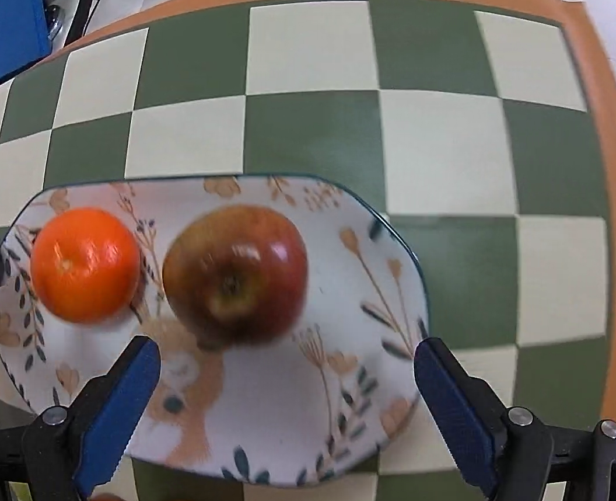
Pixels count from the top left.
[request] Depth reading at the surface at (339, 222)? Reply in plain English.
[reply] Measured from the camera, the surface at (339, 222) is 17.1 centimeters away.
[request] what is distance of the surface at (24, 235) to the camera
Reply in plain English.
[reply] Relative to the camera, the surface at (24, 235) sits at a depth of 18.6 centimeters.
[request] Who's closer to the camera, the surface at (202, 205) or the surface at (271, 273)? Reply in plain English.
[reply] Checking the surface at (202, 205) against the surface at (271, 273), the one with less depth is the surface at (271, 273).
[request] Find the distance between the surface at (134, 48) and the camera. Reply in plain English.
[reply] The surface at (134, 48) has a depth from the camera of 21.1 centimeters.
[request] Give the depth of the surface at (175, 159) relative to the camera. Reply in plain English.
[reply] In camera coordinates, the surface at (175, 159) has a depth of 20.2 centimeters.
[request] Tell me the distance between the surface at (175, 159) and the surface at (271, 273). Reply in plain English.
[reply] The segment joining the surface at (175, 159) and the surface at (271, 273) has a length of 11.5 centimeters.
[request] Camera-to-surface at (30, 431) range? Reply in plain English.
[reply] The distance between the lens and the surface at (30, 431) is 5.7 centimeters.
